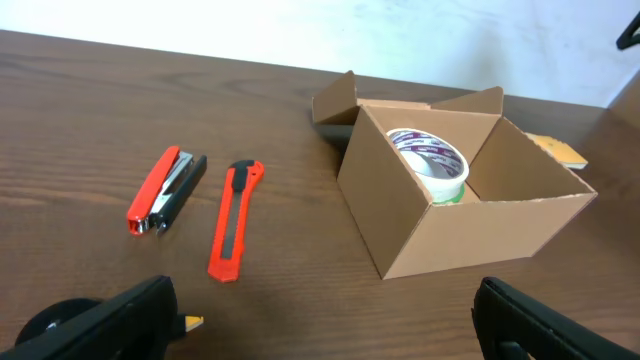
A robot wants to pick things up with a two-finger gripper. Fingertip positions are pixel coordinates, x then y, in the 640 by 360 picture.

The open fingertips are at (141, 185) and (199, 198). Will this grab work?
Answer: Yes

